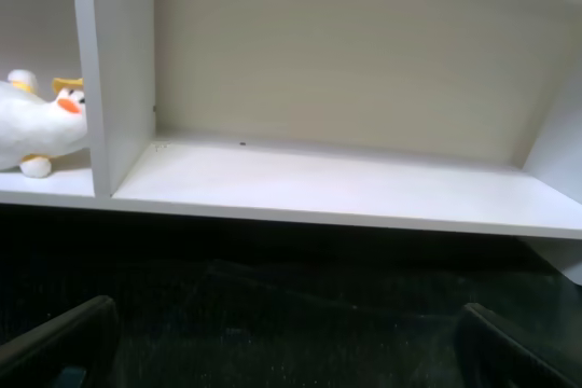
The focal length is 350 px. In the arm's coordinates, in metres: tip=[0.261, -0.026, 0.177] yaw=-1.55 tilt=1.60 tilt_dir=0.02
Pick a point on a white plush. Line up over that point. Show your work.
White plush: pixel (3, 123)
Where the gripper would land: below the image
Offset right in the image ≈ -0.232 m
Offset up in the image ≈ 0.203 m
Image right, in the arm's axes = (cos(yaw), sin(yaw)) = (cos(-1.55), sin(-1.55)) = (0.021, -1.000)
Image up, in the arm's axes = (-sin(yaw), cos(yaw)) = (1.000, 0.021)
Move = offset right × image right + offset up × image up = -0.232 × (0.021, -1.000) + 0.203 × (1.000, 0.021) = (0.198, 0.236) m
Goal = tip + move = (0.261, -0.026) + (0.198, 0.236) = (0.459, 0.210) m
Distance to move = √(0.198² + 0.236²) = 0.308 m
Lined up before the move (within 0.02 m)? 0.308 ≥ 0.02, so no
